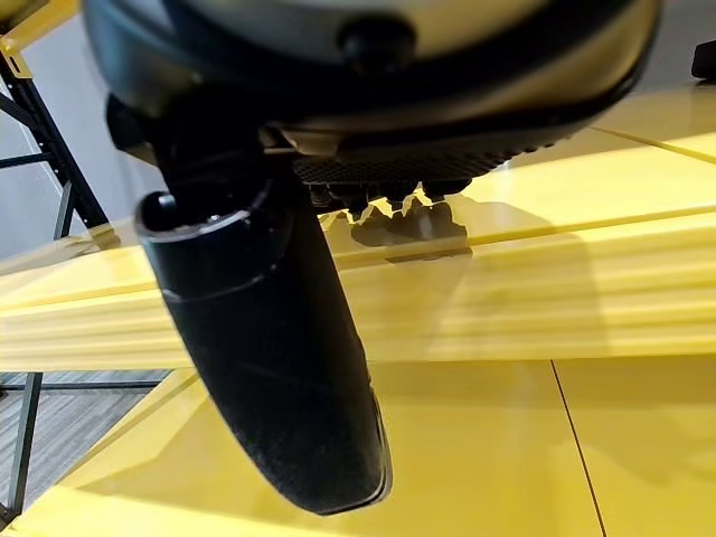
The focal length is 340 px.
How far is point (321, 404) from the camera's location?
0.067m

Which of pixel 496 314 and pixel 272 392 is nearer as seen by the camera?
pixel 272 392

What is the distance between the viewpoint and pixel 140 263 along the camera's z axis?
0.180 m

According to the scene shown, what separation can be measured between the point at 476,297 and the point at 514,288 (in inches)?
0.50

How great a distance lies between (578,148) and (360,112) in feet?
0.728

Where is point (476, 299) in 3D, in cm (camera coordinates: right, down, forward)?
(4.3, 0.7, 12.0)

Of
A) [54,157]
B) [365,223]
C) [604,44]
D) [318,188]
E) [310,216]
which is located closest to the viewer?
[604,44]

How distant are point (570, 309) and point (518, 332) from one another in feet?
0.060

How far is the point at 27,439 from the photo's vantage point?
29.42 inches

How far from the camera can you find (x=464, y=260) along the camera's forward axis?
0.114m

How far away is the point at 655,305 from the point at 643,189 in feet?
0.136

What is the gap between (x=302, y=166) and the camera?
6.4 cm

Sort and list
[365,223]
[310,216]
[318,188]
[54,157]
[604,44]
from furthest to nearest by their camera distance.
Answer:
[54,157]
[365,223]
[318,188]
[310,216]
[604,44]

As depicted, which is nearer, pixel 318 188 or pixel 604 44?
pixel 604 44

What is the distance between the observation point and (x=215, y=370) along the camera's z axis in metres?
0.061

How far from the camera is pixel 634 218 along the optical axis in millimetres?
106

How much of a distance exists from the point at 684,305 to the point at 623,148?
12.2 cm

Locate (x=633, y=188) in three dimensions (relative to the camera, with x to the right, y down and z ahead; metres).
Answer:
(0.100, -0.033, 0.121)

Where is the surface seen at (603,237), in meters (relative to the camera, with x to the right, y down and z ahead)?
(0.078, -0.013, 0.106)

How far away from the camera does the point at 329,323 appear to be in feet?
0.215

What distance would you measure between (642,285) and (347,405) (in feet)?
0.342

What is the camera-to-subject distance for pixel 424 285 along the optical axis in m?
0.121

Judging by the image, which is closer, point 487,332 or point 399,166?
point 399,166
